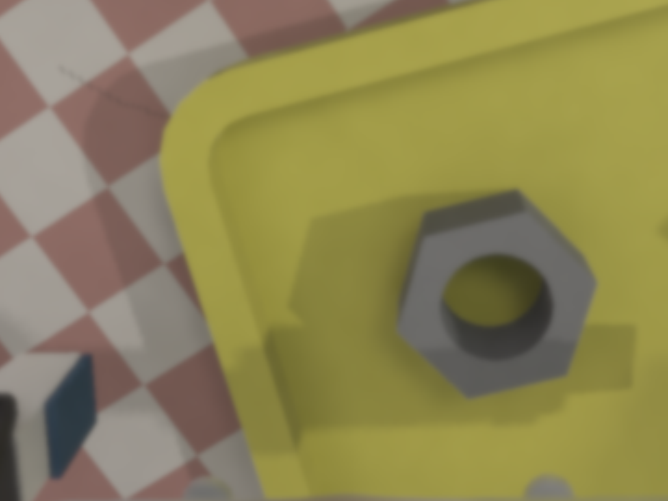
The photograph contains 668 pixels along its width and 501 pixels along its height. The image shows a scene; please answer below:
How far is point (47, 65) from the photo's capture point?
0.540ft

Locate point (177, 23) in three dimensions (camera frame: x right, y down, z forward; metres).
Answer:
(-0.024, -0.034, 0.161)

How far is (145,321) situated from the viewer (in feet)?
0.578

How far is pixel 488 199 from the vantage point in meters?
0.160

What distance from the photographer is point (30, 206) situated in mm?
172

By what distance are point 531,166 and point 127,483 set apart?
0.282 ft

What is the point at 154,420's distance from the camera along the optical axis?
0.595 ft

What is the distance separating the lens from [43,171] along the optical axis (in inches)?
6.69

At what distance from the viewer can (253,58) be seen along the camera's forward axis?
0.159 metres

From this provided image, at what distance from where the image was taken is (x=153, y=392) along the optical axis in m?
0.180

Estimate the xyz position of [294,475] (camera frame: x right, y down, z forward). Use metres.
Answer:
(-0.006, 0.035, 0.170)
